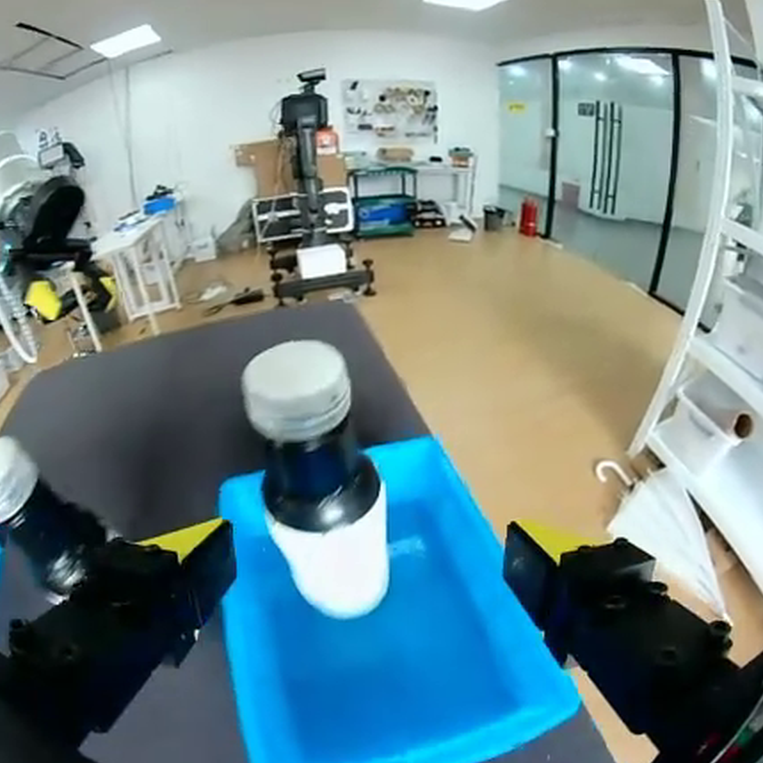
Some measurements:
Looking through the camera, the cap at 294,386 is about 5 inches away.
